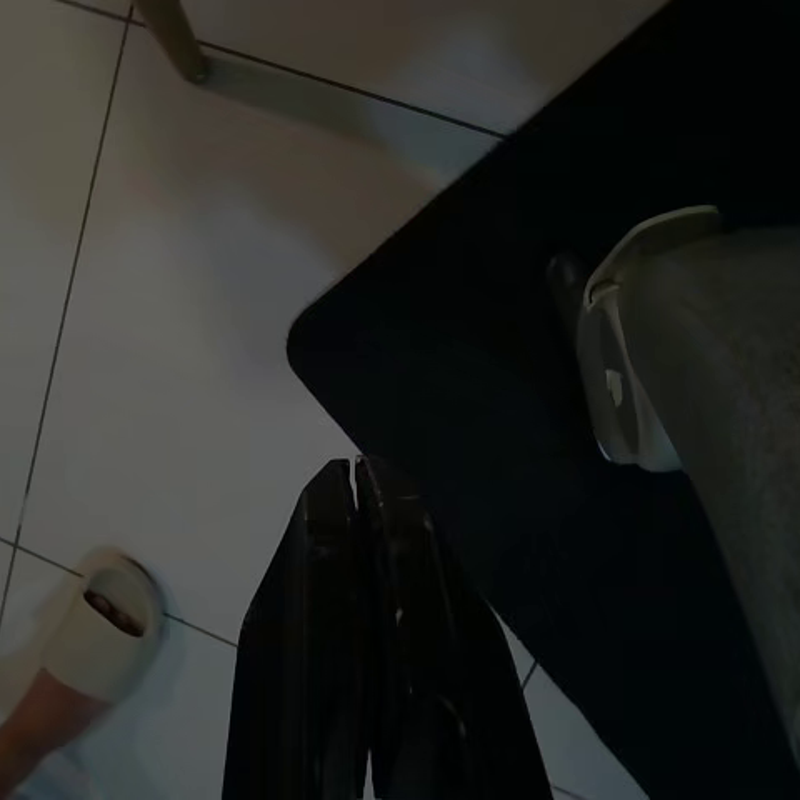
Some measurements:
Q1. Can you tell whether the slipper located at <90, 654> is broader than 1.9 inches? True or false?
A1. true

